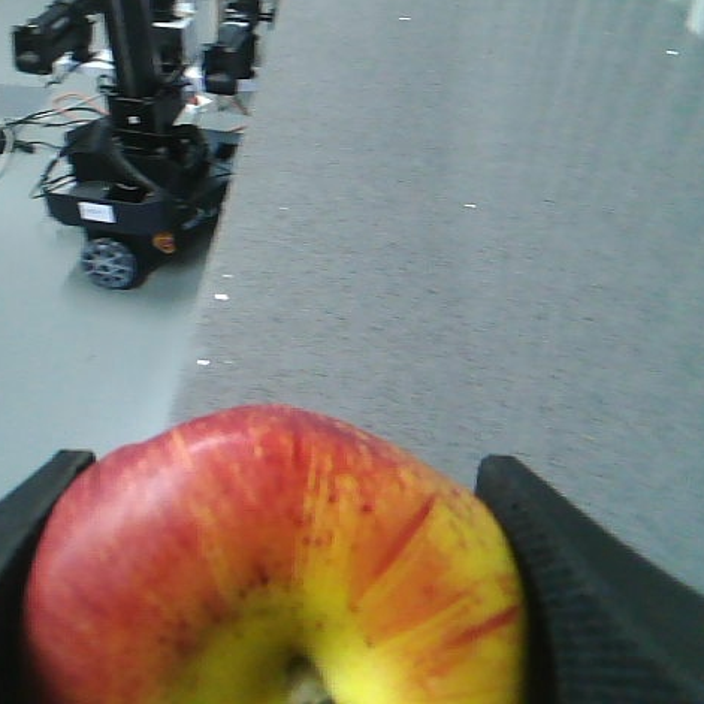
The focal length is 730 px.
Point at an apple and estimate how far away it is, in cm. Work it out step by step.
Pixel: (259, 553)
Endpoints: (36, 554), (510, 554)
Apparent size = 510 − 36 = 474 px
Actual size ≈ 5.9 cm
Depth = focal length × actual size / apparent size = 730 × 5.9 / 474 = 9.1 cm
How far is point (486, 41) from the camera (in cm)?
113.4
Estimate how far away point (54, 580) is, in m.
0.087
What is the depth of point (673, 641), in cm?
6.8
